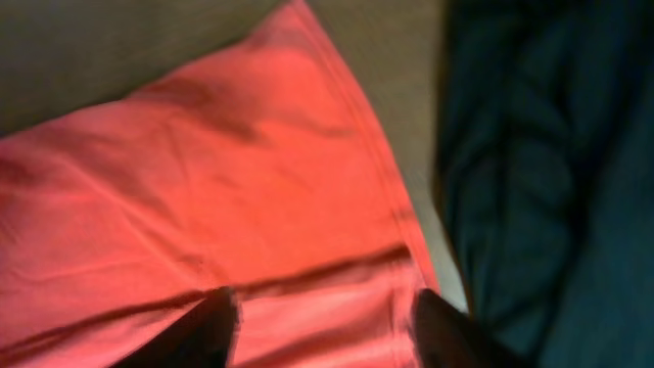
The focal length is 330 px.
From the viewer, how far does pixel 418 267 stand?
0.239 metres

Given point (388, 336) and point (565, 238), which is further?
point (388, 336)

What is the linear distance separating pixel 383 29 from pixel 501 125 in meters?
0.104

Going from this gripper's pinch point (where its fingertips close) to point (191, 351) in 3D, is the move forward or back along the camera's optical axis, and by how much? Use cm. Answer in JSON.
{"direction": "back", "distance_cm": 3.0}

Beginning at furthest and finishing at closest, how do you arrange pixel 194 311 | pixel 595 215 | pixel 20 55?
pixel 20 55
pixel 595 215
pixel 194 311

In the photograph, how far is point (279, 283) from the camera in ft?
0.833

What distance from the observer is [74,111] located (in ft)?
0.888

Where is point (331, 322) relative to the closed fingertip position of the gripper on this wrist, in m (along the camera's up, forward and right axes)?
(-0.070, 0.155, 0.006)

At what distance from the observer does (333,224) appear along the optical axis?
246 mm

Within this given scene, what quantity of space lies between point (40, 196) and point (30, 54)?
0.119 meters

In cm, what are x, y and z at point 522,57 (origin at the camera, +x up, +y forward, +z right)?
(8.1, 21.2, 12.8)

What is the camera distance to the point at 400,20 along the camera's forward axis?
0.758 ft

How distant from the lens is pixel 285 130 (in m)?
0.246

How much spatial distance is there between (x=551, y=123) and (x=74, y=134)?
13.95 inches

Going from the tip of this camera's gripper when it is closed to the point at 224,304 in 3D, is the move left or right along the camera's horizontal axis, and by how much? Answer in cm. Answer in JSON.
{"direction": "left", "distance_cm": 2.5}

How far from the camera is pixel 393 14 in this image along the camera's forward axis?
0.760ft

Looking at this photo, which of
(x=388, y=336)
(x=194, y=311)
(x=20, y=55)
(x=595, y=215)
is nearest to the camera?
(x=194, y=311)

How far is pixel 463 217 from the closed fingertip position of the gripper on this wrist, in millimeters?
154

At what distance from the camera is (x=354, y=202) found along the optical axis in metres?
0.243

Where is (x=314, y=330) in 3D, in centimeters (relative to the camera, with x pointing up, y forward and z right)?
(-11.3, 25.2, -0.8)

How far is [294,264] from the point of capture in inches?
9.90

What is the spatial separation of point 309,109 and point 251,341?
185mm

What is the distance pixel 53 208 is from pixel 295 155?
213 millimetres

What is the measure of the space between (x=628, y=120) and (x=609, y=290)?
0.343ft

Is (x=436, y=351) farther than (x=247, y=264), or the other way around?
(x=247, y=264)

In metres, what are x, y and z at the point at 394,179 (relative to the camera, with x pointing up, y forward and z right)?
(0.003, 0.238, 0.051)

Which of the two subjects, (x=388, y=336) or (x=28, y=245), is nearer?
(x=388, y=336)
